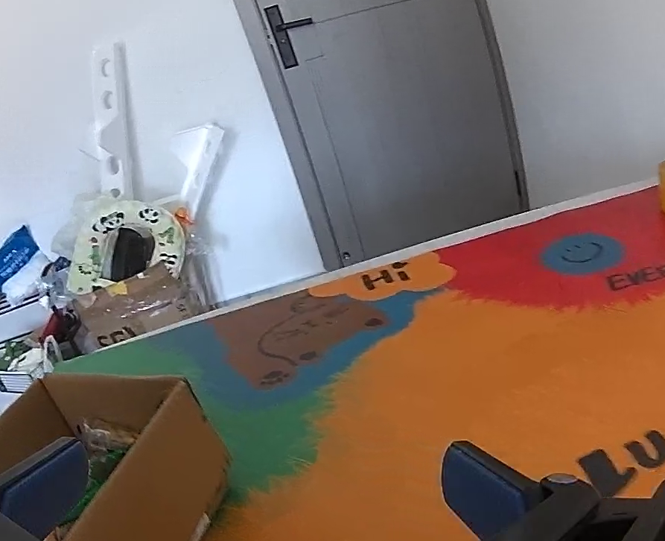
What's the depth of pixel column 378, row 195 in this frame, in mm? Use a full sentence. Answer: In this image, the depth of pixel column 378, row 195 is roughly 2092 mm.
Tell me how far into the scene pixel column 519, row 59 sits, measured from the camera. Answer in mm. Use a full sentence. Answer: Pixel column 519, row 59 lies at roughly 1765 mm from the camera.
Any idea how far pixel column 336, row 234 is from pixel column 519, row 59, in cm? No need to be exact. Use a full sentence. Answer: The direct distance between pixel column 336, row 234 and pixel column 519, row 59 works out to 95 cm.
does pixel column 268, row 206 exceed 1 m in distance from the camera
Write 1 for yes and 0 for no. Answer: 1
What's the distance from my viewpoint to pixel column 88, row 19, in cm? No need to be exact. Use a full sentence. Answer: The camera is separated from pixel column 88, row 19 by 170 cm.
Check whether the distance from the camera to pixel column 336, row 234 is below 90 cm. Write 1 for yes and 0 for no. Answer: 0
